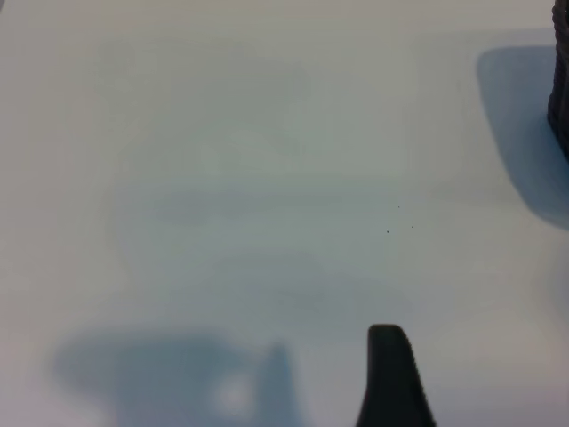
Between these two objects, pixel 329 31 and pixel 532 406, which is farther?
pixel 329 31

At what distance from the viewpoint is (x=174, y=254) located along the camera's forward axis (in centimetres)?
25.4

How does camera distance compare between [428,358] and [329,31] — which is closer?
[428,358]

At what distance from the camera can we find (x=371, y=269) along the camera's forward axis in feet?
0.82

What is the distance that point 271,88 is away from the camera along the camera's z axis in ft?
1.02

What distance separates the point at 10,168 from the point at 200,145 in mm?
114

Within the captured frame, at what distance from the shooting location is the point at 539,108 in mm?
308

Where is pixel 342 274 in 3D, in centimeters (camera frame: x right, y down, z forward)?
(2.8, 3.9, 24.8)

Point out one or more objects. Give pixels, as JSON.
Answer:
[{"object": "basket", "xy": [560, 89]}]

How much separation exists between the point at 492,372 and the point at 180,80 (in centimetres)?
25.5

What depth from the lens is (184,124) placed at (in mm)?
296

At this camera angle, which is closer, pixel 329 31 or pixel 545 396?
pixel 545 396

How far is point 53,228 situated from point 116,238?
0.04 meters

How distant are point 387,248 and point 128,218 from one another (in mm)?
148

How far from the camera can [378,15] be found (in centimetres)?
34.7

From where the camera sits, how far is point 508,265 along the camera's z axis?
25.2cm

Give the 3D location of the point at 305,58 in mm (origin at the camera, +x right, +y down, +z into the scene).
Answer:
(11, -101, 325)

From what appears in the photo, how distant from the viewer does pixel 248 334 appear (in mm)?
233
